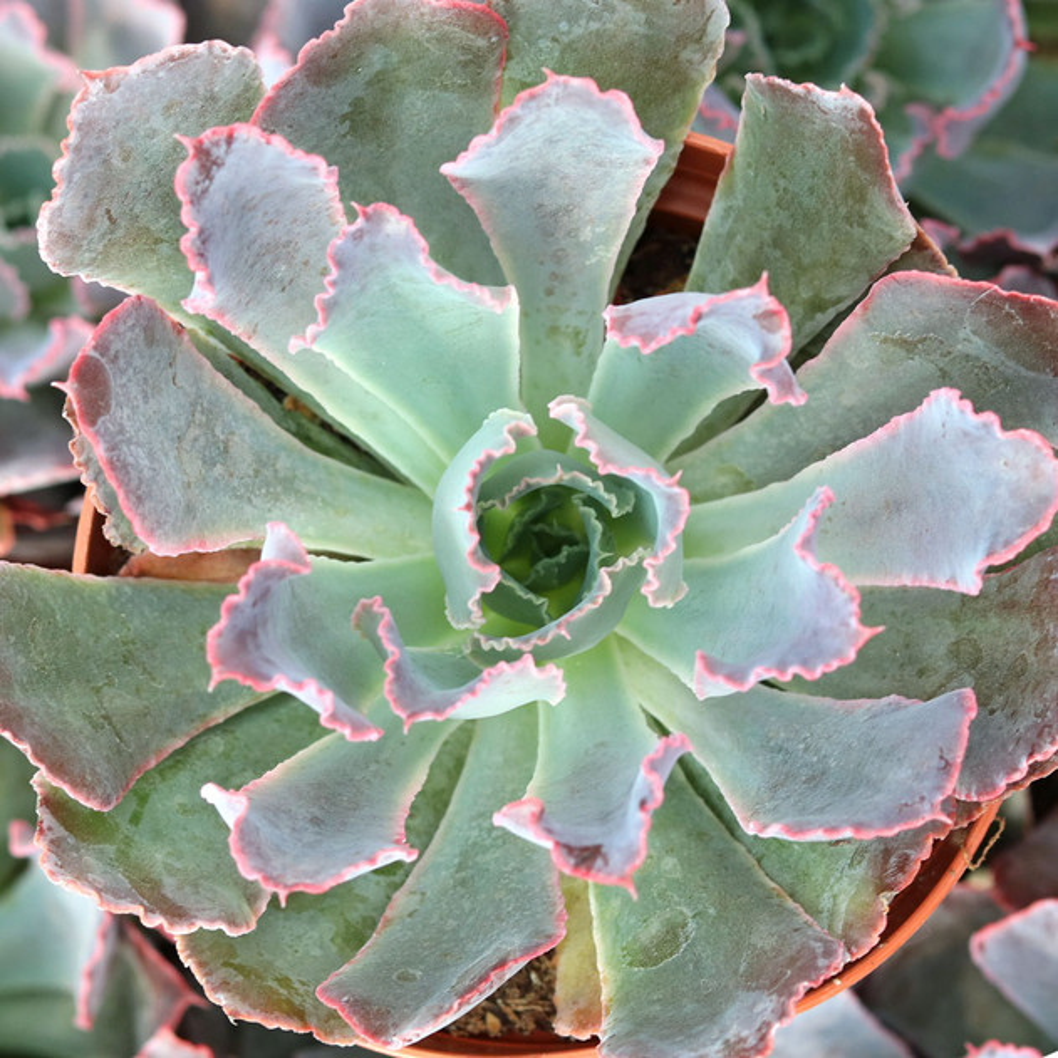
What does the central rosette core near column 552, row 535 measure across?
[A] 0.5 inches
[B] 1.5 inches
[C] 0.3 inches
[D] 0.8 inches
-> B
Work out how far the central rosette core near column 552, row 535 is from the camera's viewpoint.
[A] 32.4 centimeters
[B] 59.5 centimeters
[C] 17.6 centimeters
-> A
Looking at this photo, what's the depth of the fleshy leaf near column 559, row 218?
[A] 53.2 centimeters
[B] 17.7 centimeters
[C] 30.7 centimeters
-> C
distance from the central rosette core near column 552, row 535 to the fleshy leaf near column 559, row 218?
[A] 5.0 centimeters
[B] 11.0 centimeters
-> A
